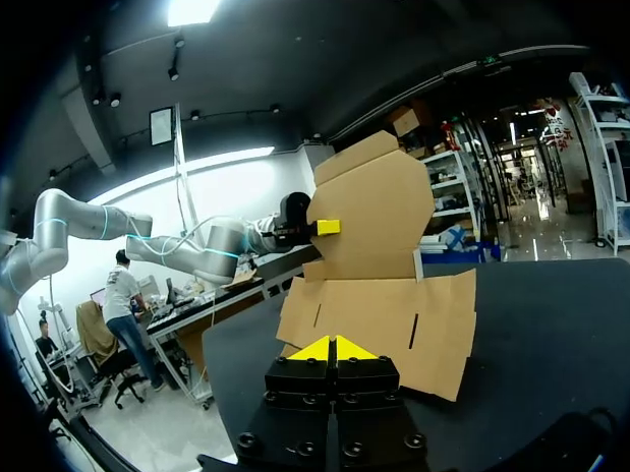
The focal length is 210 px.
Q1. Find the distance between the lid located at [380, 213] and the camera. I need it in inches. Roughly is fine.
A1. 12 in

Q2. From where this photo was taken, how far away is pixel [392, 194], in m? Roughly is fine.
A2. 0.28 m

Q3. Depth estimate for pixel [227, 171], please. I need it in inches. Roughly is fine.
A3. 131 in

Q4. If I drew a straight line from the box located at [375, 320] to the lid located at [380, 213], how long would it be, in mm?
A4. 154 mm

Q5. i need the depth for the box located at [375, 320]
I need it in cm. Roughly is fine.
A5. 28 cm

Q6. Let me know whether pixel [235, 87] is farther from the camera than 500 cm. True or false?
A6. false

